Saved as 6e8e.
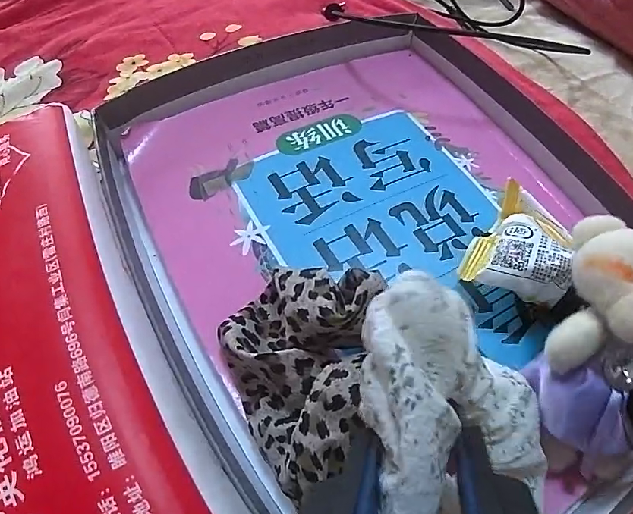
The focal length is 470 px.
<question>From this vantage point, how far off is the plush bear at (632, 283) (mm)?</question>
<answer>approx. 134 millimetres</answer>
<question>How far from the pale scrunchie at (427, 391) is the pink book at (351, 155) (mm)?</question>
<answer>approx. 165 millimetres</answer>
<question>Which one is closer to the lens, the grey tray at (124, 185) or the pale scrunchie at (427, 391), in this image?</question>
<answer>the pale scrunchie</answer>
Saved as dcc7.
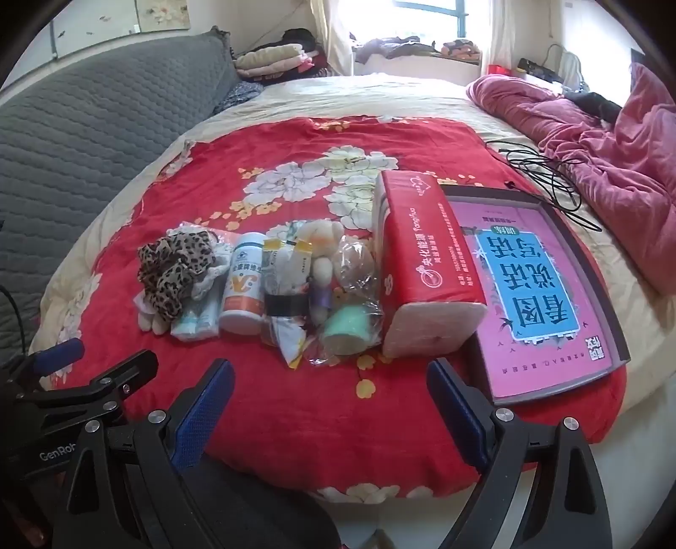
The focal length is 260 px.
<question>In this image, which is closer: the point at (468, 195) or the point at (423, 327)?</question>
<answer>the point at (423, 327)</answer>
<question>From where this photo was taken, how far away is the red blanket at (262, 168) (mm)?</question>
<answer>approx. 484 millimetres</answer>
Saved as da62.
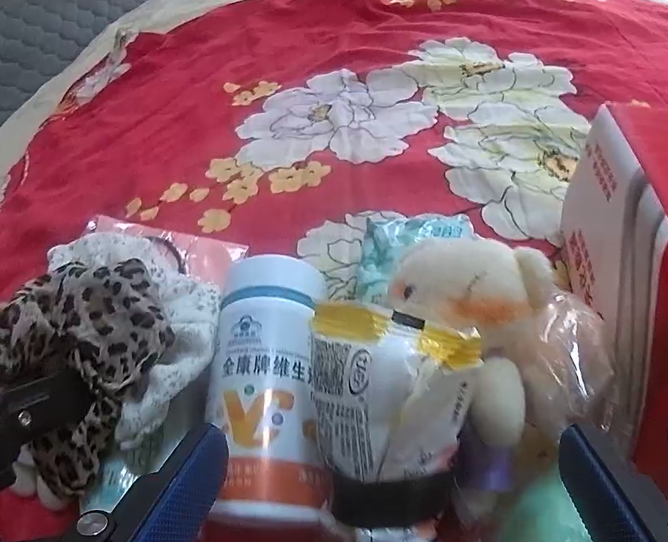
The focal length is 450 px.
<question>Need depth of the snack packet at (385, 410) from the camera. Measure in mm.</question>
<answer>approx. 114 millimetres</answer>
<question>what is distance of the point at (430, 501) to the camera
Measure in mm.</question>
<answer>approx. 122 millimetres</answer>
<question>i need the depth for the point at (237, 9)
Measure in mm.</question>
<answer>approx. 538 millimetres</answer>
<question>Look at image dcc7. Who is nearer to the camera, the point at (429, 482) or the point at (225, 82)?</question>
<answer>the point at (429, 482)</answer>
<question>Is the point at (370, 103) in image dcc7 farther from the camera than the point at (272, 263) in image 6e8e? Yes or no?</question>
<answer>yes</answer>
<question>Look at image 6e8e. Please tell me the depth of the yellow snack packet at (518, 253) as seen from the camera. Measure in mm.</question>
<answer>approx. 178 millimetres</answer>
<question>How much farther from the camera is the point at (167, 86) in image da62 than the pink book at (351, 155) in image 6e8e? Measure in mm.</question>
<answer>205 millimetres</answer>
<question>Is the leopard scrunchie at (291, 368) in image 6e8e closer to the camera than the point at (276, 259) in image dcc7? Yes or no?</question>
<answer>yes</answer>
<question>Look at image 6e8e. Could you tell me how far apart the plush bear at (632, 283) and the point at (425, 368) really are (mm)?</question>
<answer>approx. 83 millimetres</answer>
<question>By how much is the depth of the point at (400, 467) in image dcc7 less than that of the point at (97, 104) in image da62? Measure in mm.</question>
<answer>314 millimetres</answer>
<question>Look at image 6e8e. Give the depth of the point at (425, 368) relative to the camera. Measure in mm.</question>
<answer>approx. 124 millimetres</answer>
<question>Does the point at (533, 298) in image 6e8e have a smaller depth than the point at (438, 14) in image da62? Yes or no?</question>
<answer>yes</answer>
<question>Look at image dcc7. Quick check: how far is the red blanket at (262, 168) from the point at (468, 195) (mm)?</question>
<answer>approx. 394 millimetres</answer>
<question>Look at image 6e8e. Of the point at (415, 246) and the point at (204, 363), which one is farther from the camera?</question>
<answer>the point at (415, 246)</answer>
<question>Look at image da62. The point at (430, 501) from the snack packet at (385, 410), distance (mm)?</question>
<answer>approx. 37 millimetres</answer>
